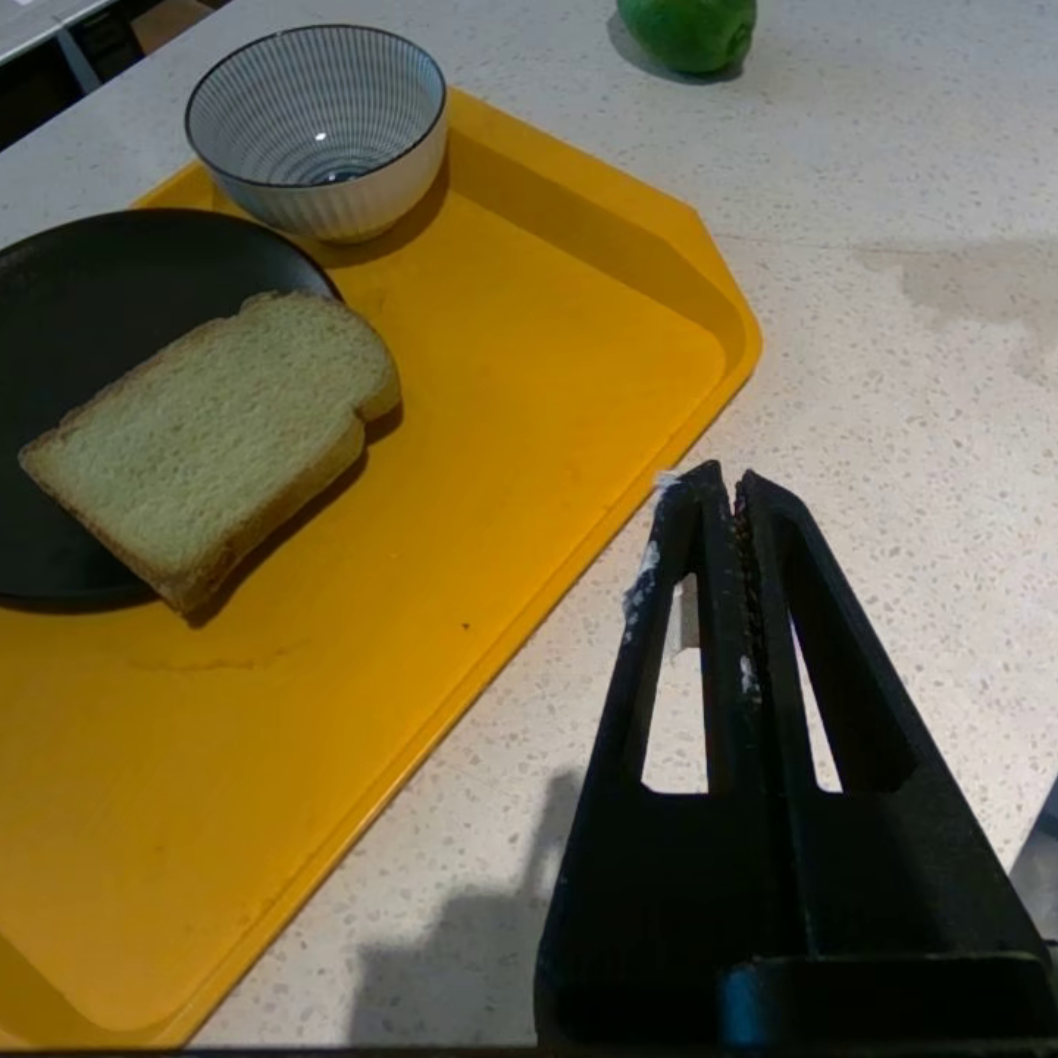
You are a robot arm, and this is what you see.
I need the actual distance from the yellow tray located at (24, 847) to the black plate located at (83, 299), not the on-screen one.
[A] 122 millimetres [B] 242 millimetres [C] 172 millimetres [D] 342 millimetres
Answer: [B] 242 millimetres
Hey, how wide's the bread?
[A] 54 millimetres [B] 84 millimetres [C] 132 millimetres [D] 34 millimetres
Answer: [C] 132 millimetres
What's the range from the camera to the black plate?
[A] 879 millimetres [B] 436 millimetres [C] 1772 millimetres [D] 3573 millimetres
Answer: [B] 436 millimetres
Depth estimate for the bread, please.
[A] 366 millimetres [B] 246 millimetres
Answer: [A] 366 millimetres
